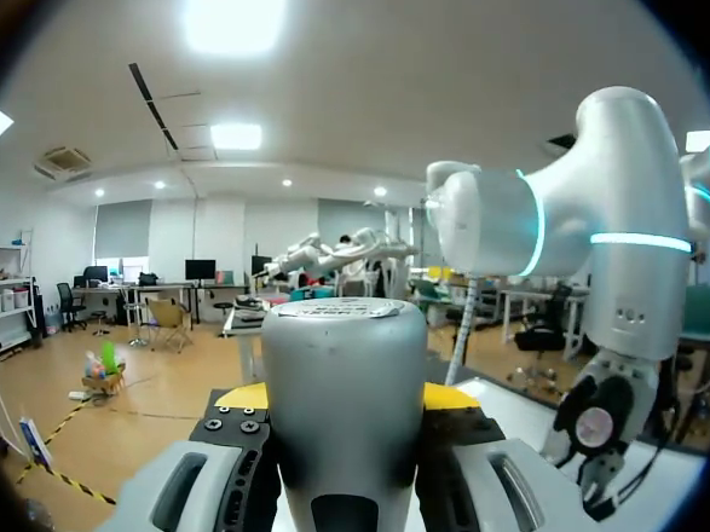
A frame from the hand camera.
how much farther pixel (x=454, y=318) is than pixel (x=345, y=249) - 2.3 m
pixel (x=284, y=209) depth (from camera) - 4.8 m
pixel (x=282, y=215) camera depth - 4.8 m
which nearer pixel (x=159, y=169) or pixel (x=218, y=121) - pixel (x=218, y=121)
